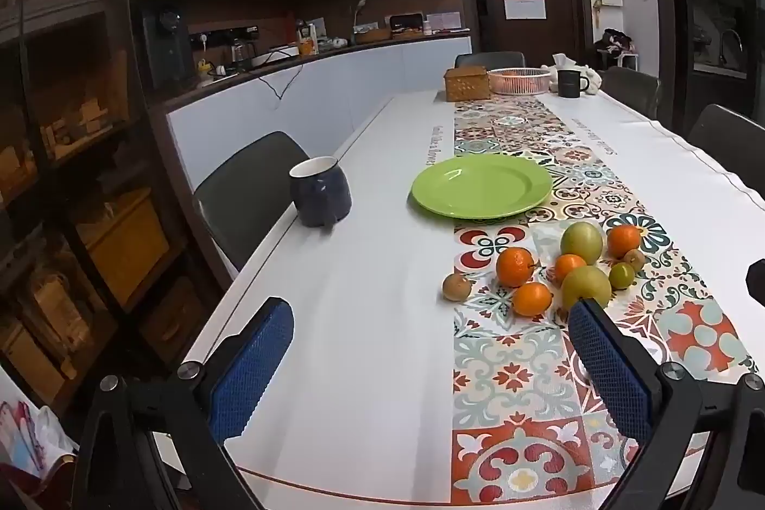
<question>Pulled directly away from the camera, would the black mug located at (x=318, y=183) lead the way ahead of the smaller green fruit located at (x=623, y=276)?
A: no
B: yes</question>
<answer>B</answer>
<question>Would pulling the smaller green fruit located at (x=623, y=276) toward the black mug mean dragging it to the right in the image?
A: no
B: yes</question>
<answer>A</answer>
<question>In a 1x2 grid whose cells are indexed by increasing x, which cell contains the white basket located at (x=511, y=80), column 1 or column 0?
A: column 1
B: column 0</question>
<answer>A</answer>
<question>If you spun the picture half a turn, which of the smaller green fruit located at (x=623, y=276) or the black mug would sit higher in the frame?
A: the black mug
B: the smaller green fruit</question>
<answer>B</answer>
<question>If a zoomed-in crop is centered on the black mug and I want it on the smaller green fruit located at (x=623, y=276) instead, which way do I slide the crop, left or right?
A: left
B: right</question>
<answer>B</answer>
